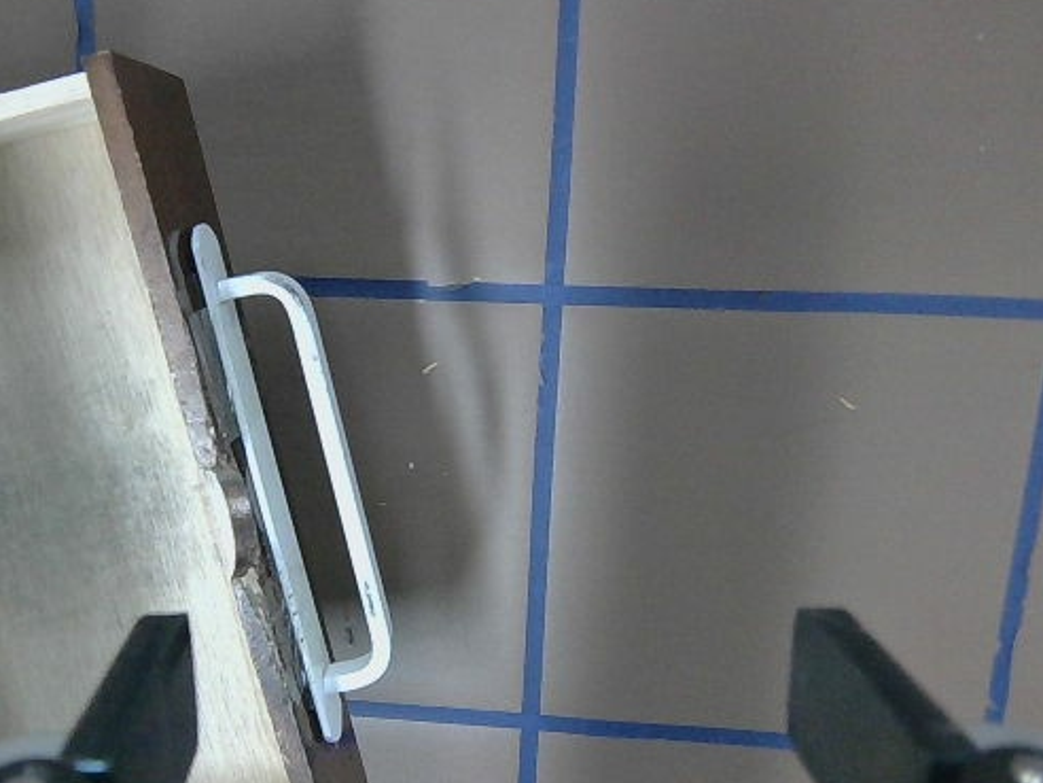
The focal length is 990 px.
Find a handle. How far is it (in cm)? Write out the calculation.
Position in the image: (329, 677)
Endpoints: (251, 274), (358, 689)
Span in the image = sqrt((358 - 251)^2 + (689 - 274)^2) = 429 px
Actual span ≈ 16.4 cm
Distance = focal length * actual span / span in the image = 990 * 16.4 / 429 = 37.8 cm
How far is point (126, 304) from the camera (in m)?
0.400
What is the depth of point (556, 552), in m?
0.519
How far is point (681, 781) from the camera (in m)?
0.540
